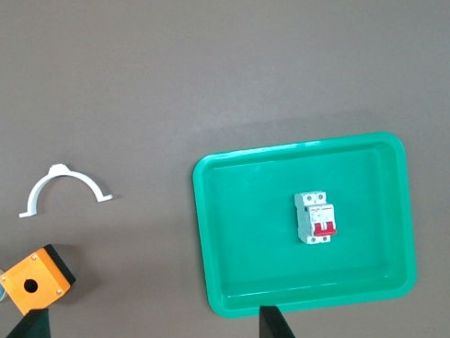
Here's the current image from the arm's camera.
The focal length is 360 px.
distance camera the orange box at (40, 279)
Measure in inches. 20.8 inches
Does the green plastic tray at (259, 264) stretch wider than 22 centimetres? Yes
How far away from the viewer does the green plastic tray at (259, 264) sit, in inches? 23.1 inches
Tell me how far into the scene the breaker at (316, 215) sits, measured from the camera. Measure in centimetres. 51.7 centimetres
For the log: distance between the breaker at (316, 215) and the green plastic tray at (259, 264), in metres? 0.131 metres
